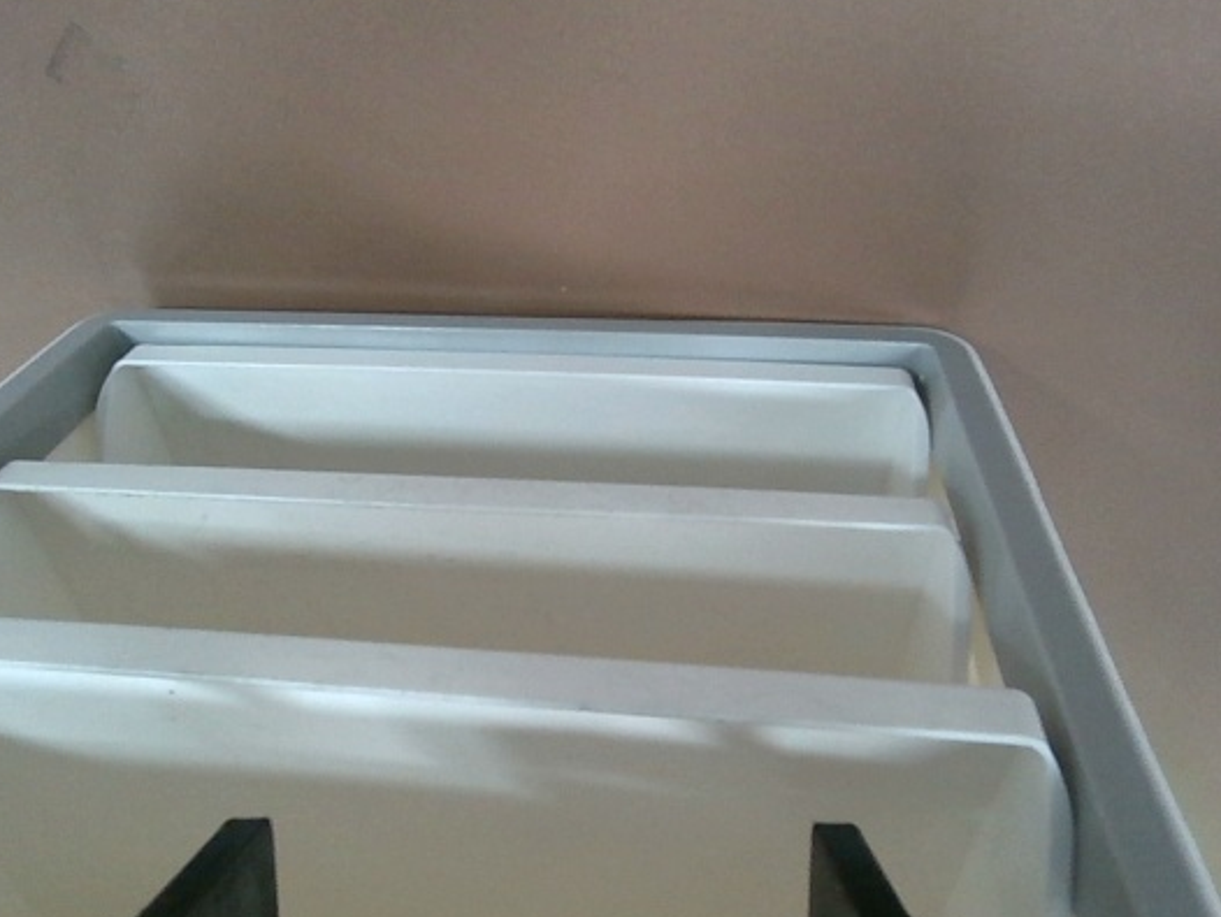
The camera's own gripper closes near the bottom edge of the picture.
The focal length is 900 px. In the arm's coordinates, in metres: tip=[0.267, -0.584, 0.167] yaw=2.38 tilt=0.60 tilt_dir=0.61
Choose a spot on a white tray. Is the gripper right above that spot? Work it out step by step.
White tray: pixel (648, 574)
Spot straight below the gripper: (560, 790)
Error right in the picture ~ 0.012 m
Error up in the picture ~ -0.001 m
Picture right, in the arm's axes = (cos(yaw), sin(yaw)) = (cos(2.38), sin(2.38)) = (-0.724, 0.690)
Picture up, in the arm's axes = (-sin(yaw), cos(yaw)) = (-0.690, -0.724)
Move = error right * picture right + error up * picture up = 0.012 * (-0.724, 0.690) + (-0.001) * (-0.690, -0.724) = (-0.008, 0.009) m
New position = tip + move = (0.267, -0.584) + (-0.008, 0.009) = (0.259, -0.575) m
Length of the move = sqrt((-0.008)**2 + 0.009**2) = 0.012 m
Lined up (within 0.02 m)? 0.012 < 0.02, so yes
